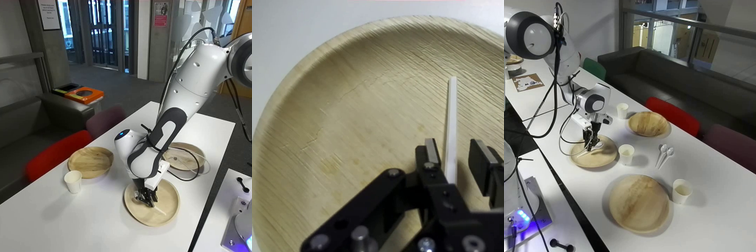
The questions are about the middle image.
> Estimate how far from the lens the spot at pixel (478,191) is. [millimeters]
187 millimeters
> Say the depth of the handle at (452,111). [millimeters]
179 millimeters
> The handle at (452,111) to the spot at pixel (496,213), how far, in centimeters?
9.5 centimeters
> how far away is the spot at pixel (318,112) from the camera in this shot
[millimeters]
203 millimeters
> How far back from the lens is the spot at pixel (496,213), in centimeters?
9.6 centimeters
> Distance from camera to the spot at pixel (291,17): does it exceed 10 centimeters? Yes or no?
Yes
